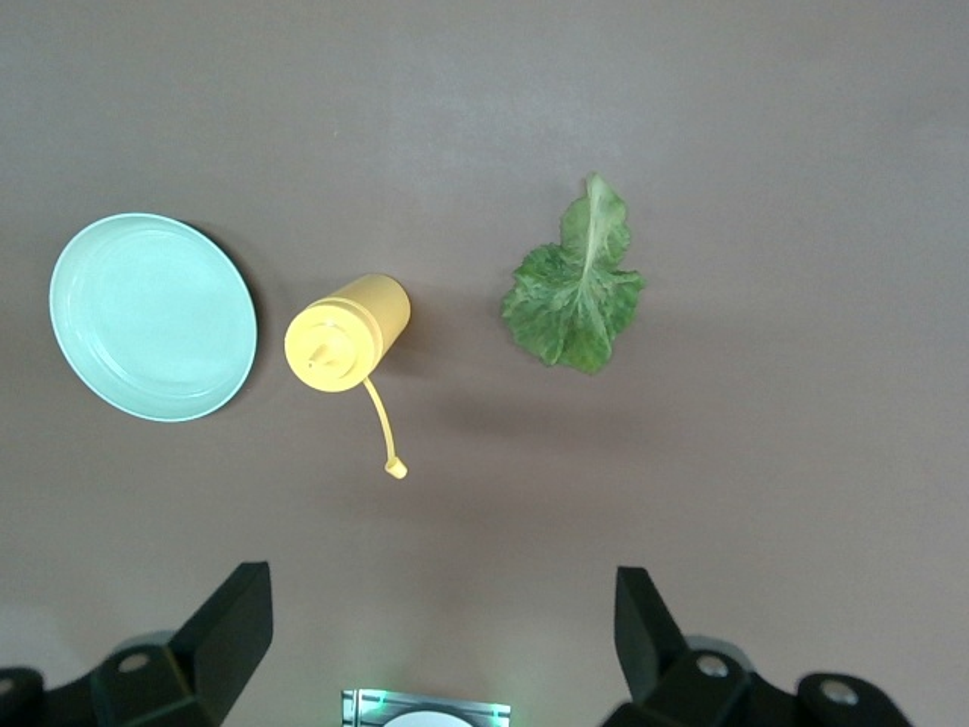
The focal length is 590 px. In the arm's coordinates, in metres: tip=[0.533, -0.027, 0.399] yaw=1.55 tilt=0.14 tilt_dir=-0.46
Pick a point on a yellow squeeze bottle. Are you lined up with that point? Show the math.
Yellow squeeze bottle: at (347, 332)
Where the gripper would land: (498, 325)
Offset right in the picture ≈ -0.096 m
Offset up in the picture ≈ 0.025 m
Picture right, in the arm's axes = (cos(yaw), sin(yaw)) = (cos(1.55), sin(1.55)) = (0.021, 1.000)
Picture up, in the arm's axes = (-sin(yaw), cos(yaw)) = (-1.000, 0.021)
Move = offset right × picture right + offset up × picture up = -0.096 × (0.021, 1.000) + 0.025 × (-1.000, 0.021) = (-0.027, -0.095) m
Goal = tip + move = (0.533, -0.027) + (-0.027, -0.095) = (0.506, -0.122) m
Length of the move = √((-0.027)² + (-0.095)²) = 0.099 m
Lined up (within 0.02 m)? 0.099 ≥ 0.02, so no
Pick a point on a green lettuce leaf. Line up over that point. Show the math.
Green lettuce leaf: at (576, 287)
Where the gripper would land: (498, 325)
Offset right in the picture ≈ 0.069 m
Offset up in the picture ≈ 0.037 m
Picture right, in the arm's axes = (cos(yaw), sin(yaw)) = (cos(1.55), sin(1.55)) = (0.021, 1.000)
Picture up, in the arm's axes = (-sin(yaw), cos(yaw)) = (-1.000, 0.021)
Move = offset right × picture right + offset up × picture up = 0.069 × (0.021, 1.000) + 0.037 × (-1.000, 0.021) = (-0.036, 0.070) m
Goal = tip + move = (0.533, -0.027) + (-0.036, 0.070) = (0.497, 0.043) m
Length of the move = √((-0.036)² + 0.070²) = 0.079 m
Lined up before moving (within 0.02 m)? 0.079 ≥ 0.02, so no
